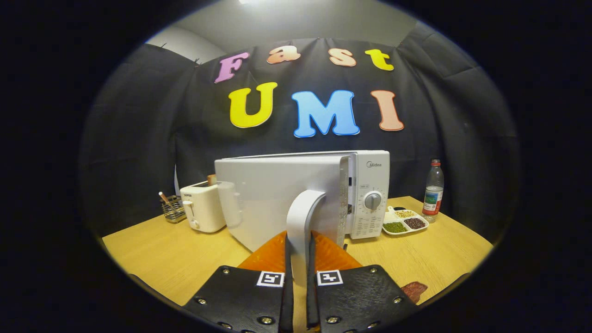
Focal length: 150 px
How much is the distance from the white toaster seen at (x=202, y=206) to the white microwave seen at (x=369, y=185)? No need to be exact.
42 centimeters

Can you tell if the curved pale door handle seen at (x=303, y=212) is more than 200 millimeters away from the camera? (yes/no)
No

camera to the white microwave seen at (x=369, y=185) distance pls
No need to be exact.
28 centimeters

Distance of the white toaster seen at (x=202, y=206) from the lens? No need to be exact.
34 centimeters

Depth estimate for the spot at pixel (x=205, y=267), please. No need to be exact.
21 centimeters

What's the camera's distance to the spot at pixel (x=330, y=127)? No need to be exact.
71 centimeters

